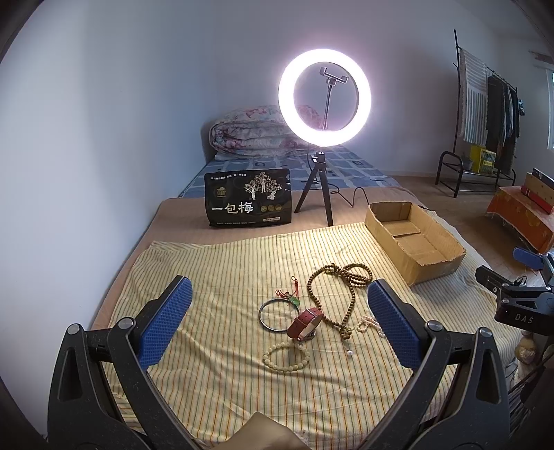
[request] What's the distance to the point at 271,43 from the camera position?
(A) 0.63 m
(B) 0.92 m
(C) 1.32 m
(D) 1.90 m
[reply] C
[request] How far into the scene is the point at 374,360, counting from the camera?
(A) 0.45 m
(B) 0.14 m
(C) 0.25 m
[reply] C
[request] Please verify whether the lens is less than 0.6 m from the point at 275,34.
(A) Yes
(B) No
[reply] B
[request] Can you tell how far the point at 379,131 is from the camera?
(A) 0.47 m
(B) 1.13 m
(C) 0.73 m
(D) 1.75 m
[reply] D
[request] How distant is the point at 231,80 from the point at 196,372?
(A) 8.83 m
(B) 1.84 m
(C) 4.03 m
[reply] B
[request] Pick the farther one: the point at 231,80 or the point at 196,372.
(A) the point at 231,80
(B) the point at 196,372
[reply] A
